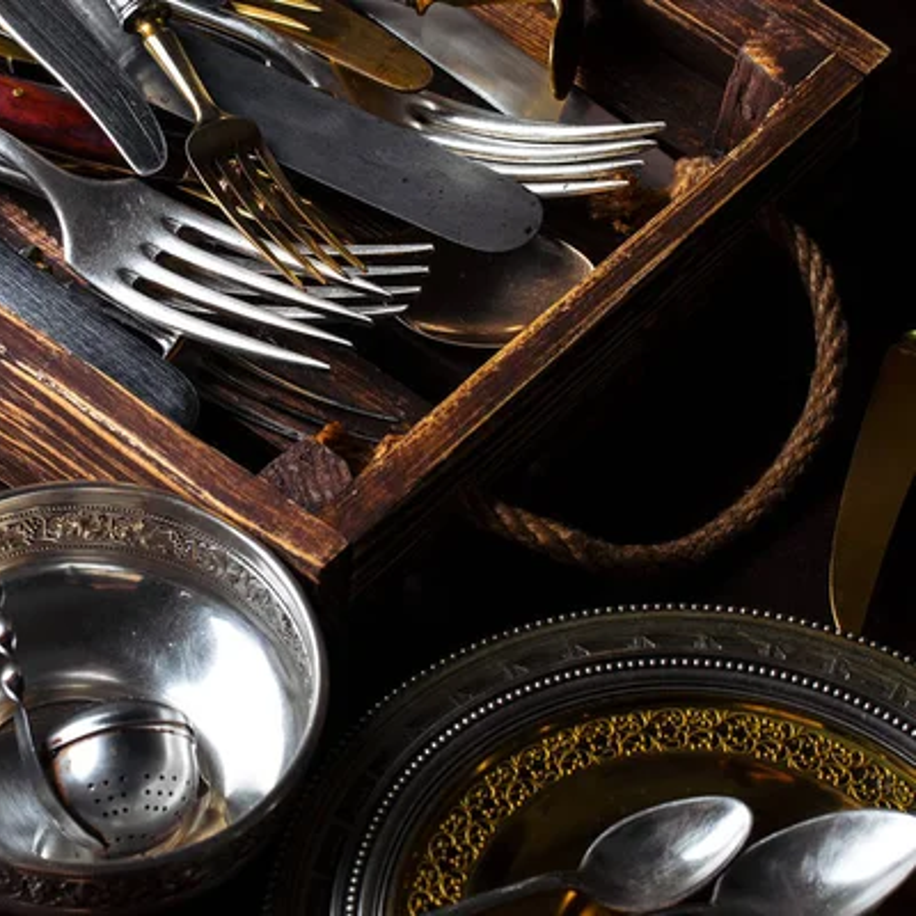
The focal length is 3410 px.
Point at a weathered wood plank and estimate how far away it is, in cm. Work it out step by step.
Pixel: (585, 333)
Edge pixels: (356, 543), (859, 76)
Size in the image = √((859 − 356)² + (543 − 76)²) = 686 px
Physical size ≈ 16.2 cm
Depth = focal length × physical size / size in the image = 3410 × 16.2 / 686 = 80.5 cm
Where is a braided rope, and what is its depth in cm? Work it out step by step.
Pixel: (756, 495)
Edge pixels: (569, 564), (843, 326)
Size in the image = √((843 − 569)² + (564 − 326)²) = 363 px
Physical size ≈ 8.7 cm
Depth = focal length × physical size / size in the image = 3410 × 8.7 / 363 = 81.7 cm
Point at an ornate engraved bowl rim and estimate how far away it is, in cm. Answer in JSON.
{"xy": [152, 509], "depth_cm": 78.0}
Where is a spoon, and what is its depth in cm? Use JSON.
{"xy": [90, 731], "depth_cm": 75.8}
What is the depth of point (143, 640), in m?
0.79
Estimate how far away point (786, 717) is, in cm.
76.2
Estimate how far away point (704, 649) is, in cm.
76.6
